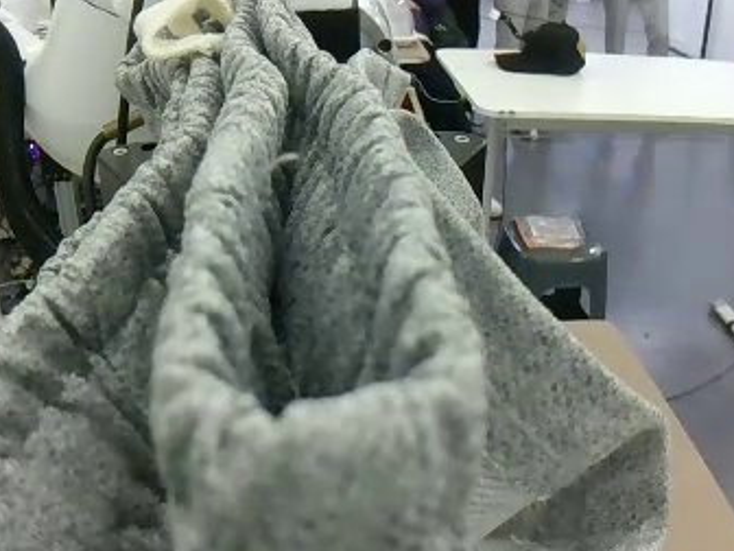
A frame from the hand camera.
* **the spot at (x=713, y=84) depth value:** 2.0 metres
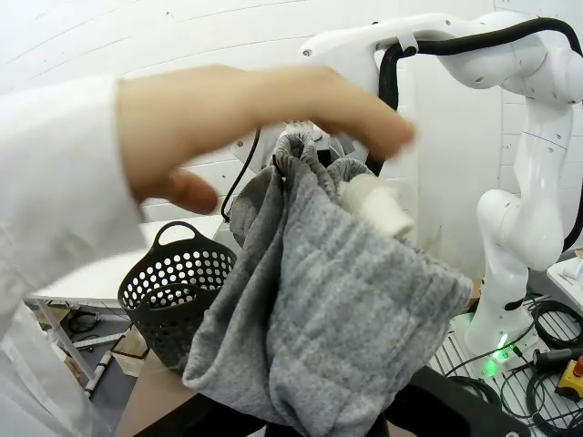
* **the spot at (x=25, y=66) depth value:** 1.4 metres
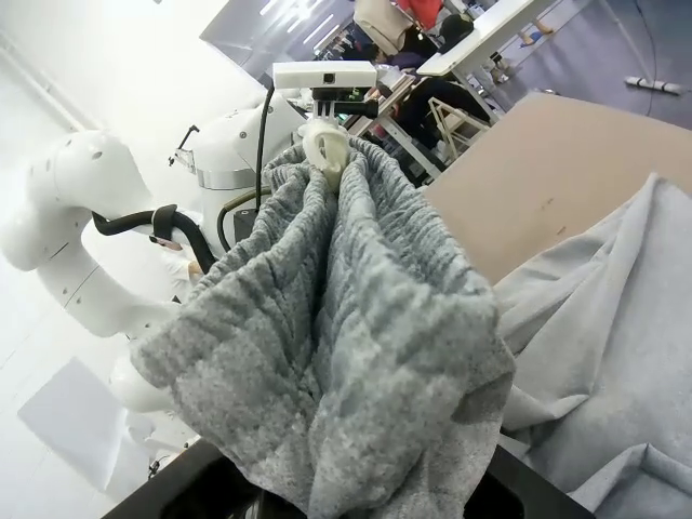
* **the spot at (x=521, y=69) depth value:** 3.2 metres
